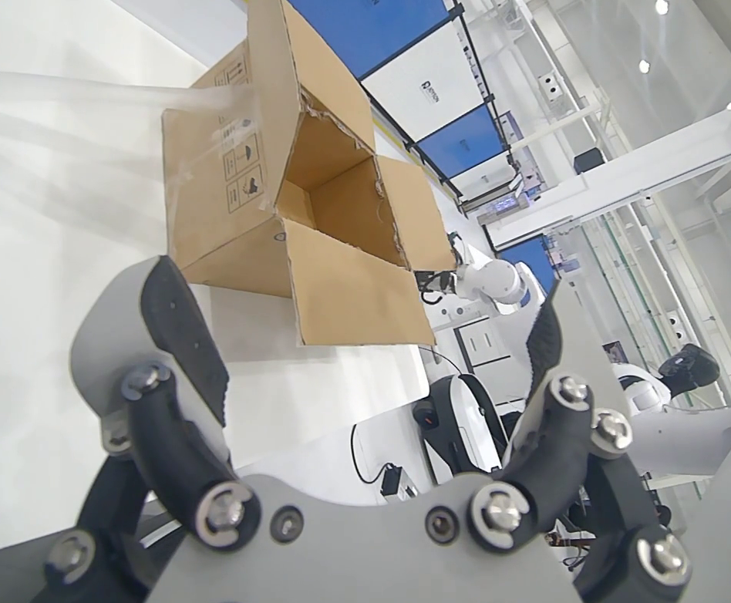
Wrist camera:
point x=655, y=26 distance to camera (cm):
665.5
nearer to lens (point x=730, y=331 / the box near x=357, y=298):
box near x=357, y=298
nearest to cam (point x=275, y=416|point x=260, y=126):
point x=260, y=126
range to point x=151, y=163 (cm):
42.3
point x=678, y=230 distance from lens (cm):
766.9
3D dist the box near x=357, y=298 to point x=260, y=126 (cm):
20.0
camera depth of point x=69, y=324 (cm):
30.6
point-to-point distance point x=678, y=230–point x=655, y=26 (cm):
433.1
